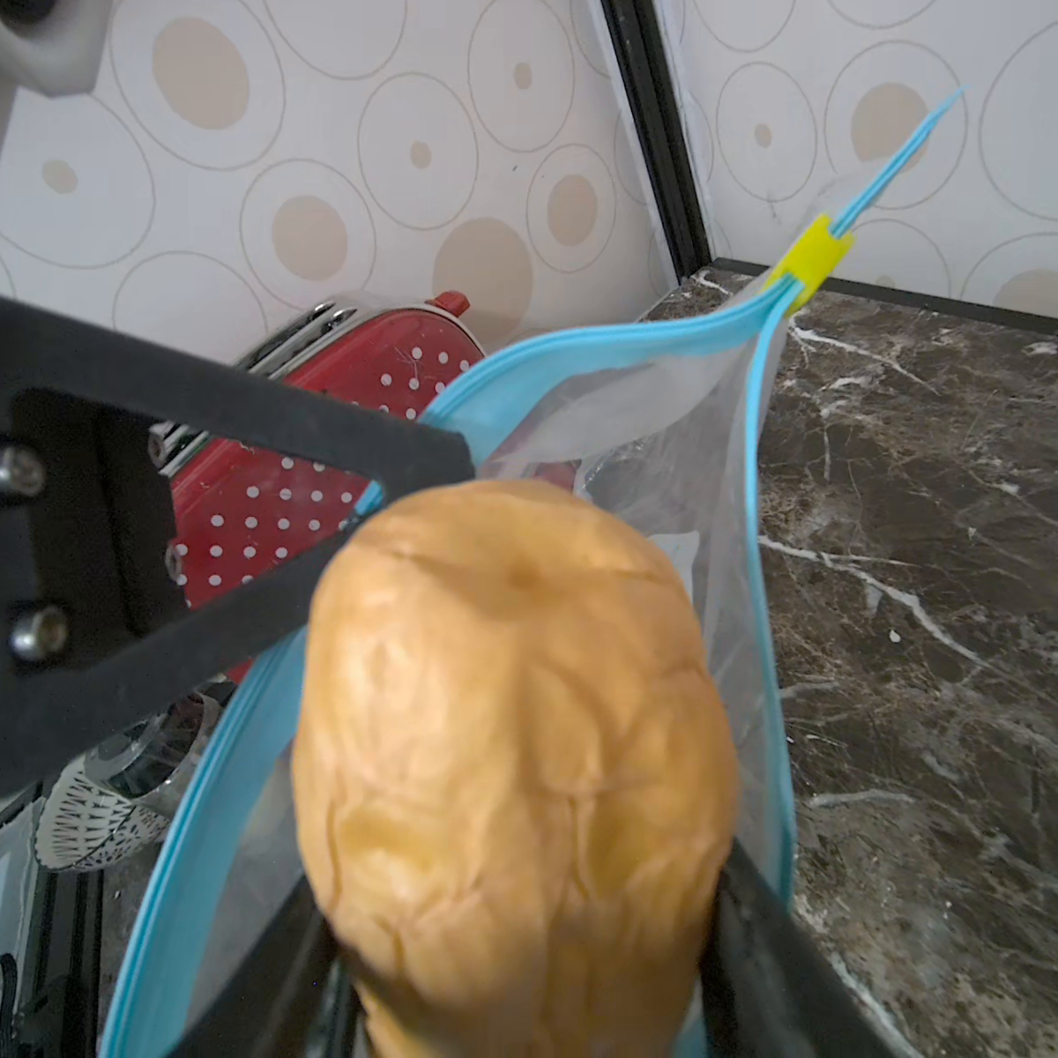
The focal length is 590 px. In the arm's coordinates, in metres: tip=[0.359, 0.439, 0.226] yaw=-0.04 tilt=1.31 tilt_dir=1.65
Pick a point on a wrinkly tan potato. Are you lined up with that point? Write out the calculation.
Wrinkly tan potato: at (510, 733)
Going straight down, the gripper lands at: (532, 863)
Error right in the image ≈ 0.016 m, ignoring height (the point only appears left of the landing spot because of the viewpoint)
Error up in the image ≈ -0.004 m
Image right, in the arm's axes = (cos(yaw), sin(yaw)) = (cos(-0.04), sin(-0.04)) = (0.999, -0.040)
Image up, in the arm's axes = (-sin(yaw), cos(yaw)) = (0.040, 0.999)
Move = error right × image right + error up × image up = 0.016 × (0.999, -0.040) + (-0.004) × (0.040, 0.999) = (0.016, -0.005) m
Target = tip + move = (0.359, 0.439) + (0.016, -0.005) = (0.375, 0.434) m
Distance to move = √(0.016² + (-0.005)²) = 0.017 m
Lined up (within 0.02 m)? 0.017 < 0.02, so yes
